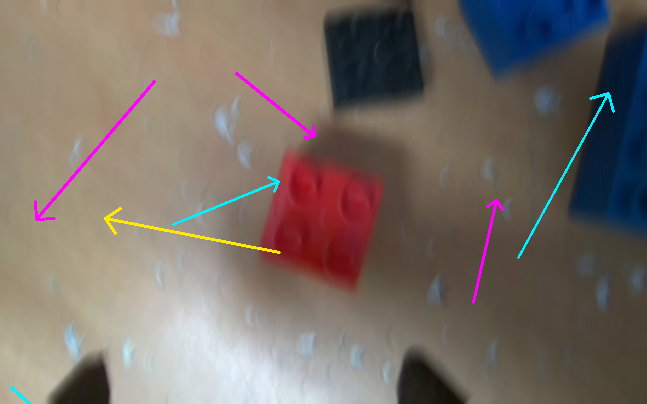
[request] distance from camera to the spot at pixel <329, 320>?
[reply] Looks like 6.4 inches.
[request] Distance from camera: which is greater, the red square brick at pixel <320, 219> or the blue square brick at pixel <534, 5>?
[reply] The blue square brick is the more distant one.
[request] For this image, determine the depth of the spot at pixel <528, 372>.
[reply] Somewhere near 6.6 inches.
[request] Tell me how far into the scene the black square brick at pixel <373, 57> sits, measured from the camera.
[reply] It's roughly 5.5 inches from the lens.
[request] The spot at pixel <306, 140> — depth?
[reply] Maybe 6.3 inches.
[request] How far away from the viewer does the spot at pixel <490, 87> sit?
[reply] About 6.4 inches.
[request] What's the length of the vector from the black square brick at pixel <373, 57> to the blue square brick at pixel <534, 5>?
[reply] Roughly 2.2 inches.
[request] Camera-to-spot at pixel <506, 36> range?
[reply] Its depth is about 5.7 inches.
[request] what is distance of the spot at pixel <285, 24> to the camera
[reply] Roughly 6.2 inches.
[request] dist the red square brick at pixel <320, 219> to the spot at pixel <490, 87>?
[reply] Somewhere around 3.5 inches.
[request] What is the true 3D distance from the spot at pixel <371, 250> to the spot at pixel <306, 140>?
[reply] Around 1.9 inches, point to point.
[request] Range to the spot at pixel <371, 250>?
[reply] Approximately 6.4 inches.
